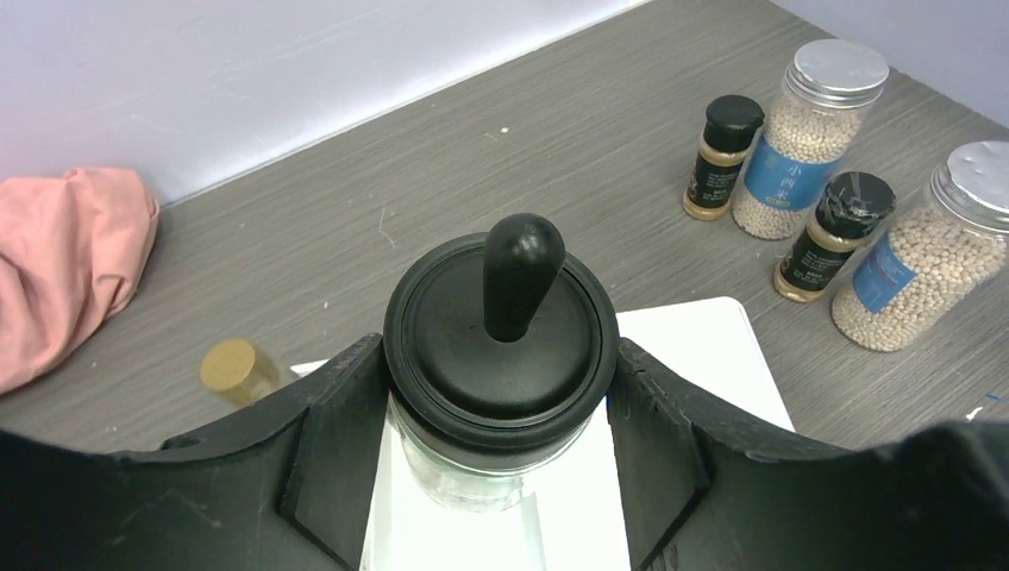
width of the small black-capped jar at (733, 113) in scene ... 3.6 centimetres
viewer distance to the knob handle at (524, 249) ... 9.9 centimetres
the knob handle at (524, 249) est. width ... 1.5 centimetres
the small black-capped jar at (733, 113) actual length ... 10.5 centimetres
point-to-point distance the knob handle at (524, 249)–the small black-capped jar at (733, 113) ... 34.9 centimetres
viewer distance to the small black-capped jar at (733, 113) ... 38.0 centimetres
